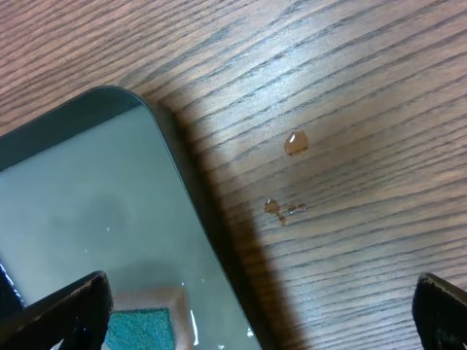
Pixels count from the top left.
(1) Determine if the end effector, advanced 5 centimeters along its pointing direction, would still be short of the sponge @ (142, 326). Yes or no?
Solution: Yes.
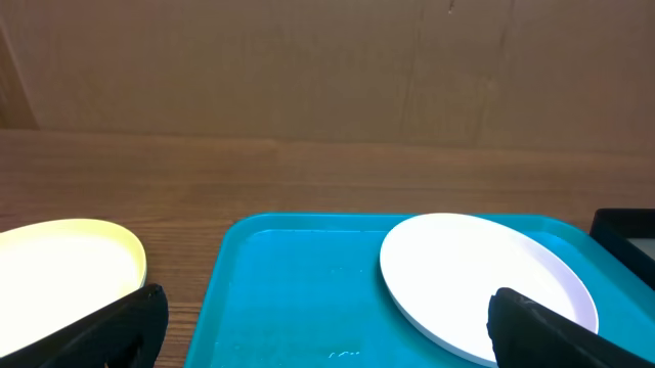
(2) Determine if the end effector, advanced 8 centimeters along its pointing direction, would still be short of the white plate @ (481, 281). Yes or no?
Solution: Yes.
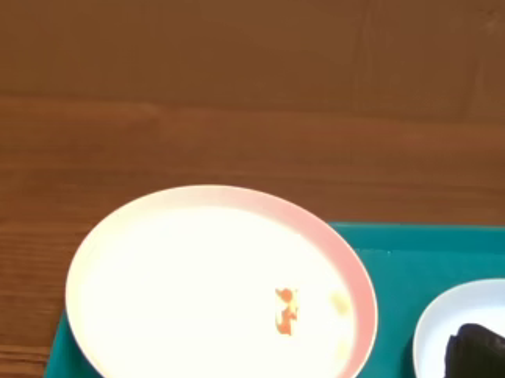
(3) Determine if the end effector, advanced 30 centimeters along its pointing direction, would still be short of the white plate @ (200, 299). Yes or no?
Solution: No.
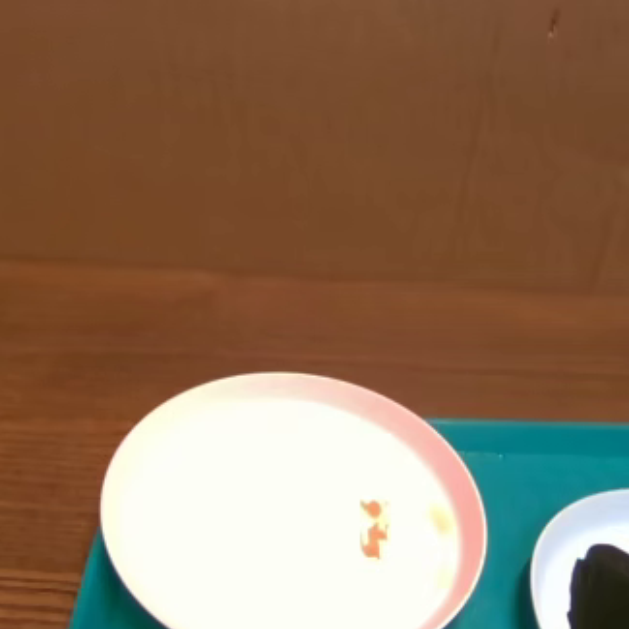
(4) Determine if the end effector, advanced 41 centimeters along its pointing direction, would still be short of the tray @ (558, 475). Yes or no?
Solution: No.
